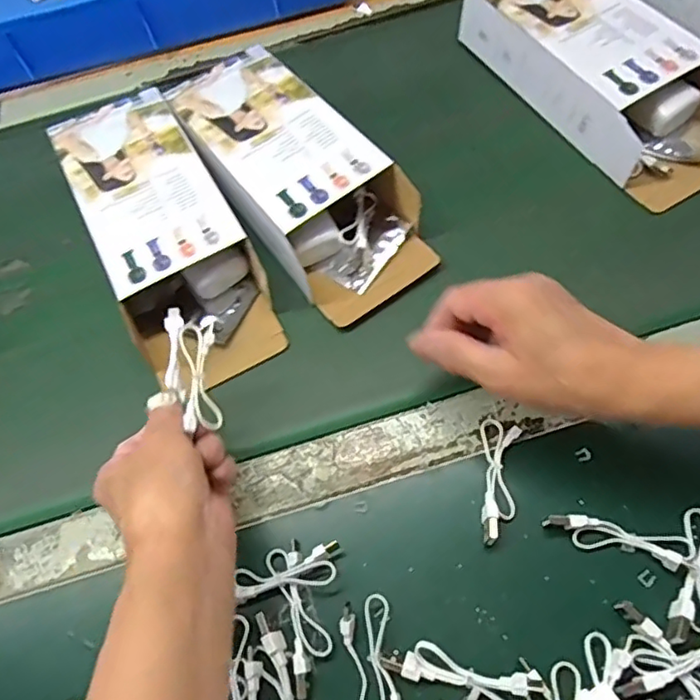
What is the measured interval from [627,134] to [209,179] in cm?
31.0

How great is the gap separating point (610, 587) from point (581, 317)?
0.150 meters

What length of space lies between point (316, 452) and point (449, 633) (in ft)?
0.436

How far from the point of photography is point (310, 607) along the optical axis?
34.3 cm

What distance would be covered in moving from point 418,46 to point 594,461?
1.406 feet

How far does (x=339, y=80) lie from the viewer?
2.005ft

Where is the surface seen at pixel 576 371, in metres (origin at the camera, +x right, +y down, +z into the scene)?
(0.114, 0.011, 0.303)

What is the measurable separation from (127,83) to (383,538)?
494mm

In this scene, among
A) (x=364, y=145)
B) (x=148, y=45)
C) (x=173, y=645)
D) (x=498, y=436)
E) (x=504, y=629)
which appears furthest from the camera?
(x=148, y=45)

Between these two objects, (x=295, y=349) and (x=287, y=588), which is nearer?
(x=287, y=588)

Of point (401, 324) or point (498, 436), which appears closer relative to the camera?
point (498, 436)

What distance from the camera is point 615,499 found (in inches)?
13.92

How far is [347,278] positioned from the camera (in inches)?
17.84

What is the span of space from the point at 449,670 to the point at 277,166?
349 millimetres

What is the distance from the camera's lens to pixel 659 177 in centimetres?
46.2

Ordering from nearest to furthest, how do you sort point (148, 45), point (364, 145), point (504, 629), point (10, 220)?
point (504, 629) → point (364, 145) → point (10, 220) → point (148, 45)

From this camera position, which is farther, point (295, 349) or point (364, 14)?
point (364, 14)

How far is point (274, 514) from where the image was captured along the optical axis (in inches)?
14.82

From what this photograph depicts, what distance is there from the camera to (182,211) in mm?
438

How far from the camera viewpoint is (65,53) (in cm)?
56.9

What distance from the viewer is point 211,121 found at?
47.9 cm

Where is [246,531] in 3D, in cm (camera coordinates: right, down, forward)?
(-6.4, 11.2, 37.3)

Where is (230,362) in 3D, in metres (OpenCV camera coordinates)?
(-0.084, 0.008, 0.425)
